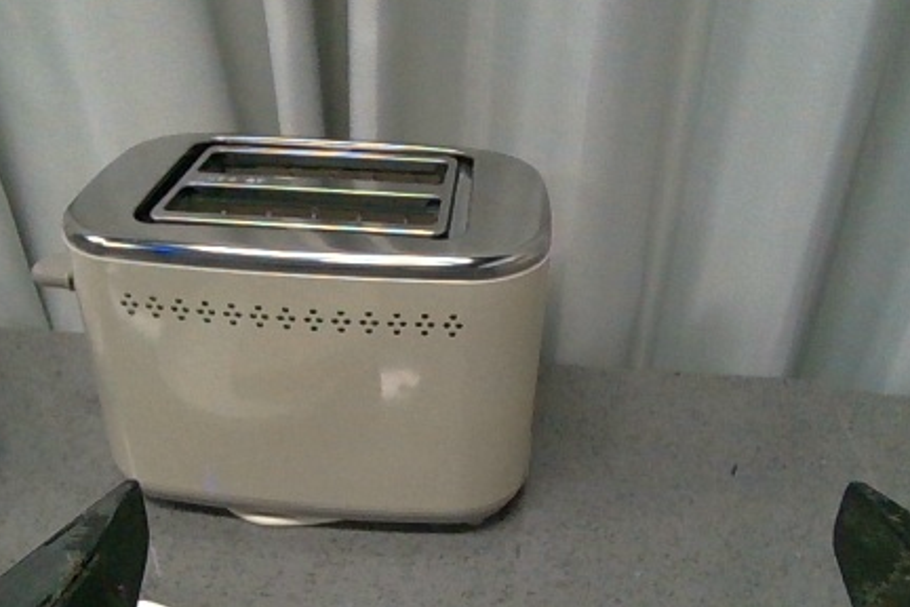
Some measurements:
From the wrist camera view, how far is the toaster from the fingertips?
about 30.7 centimetres
